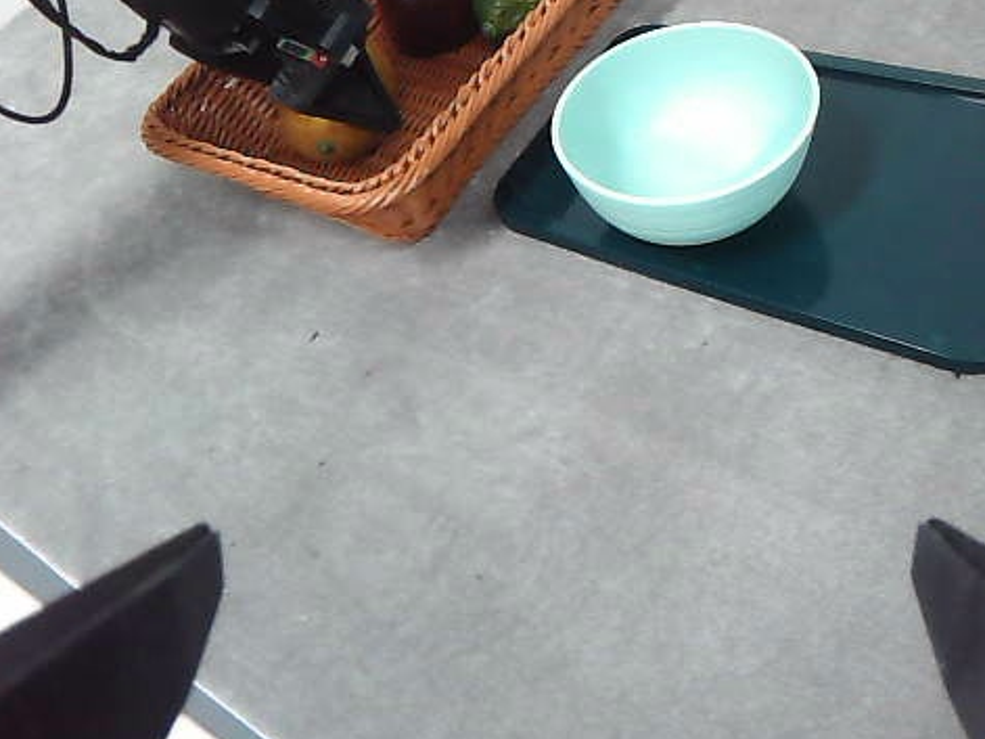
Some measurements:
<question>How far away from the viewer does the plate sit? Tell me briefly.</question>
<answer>Looks like 41.9 centimetres.</answer>
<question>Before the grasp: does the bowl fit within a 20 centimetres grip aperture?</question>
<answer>Yep</answer>
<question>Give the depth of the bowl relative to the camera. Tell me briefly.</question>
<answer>The bowl sits about 47.1 centimetres away.</answer>
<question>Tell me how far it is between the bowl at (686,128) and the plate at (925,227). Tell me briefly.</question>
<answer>12.4 centimetres or so.</answer>
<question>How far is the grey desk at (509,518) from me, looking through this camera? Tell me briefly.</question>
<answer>Somewhere near 38.5 centimetres.</answer>
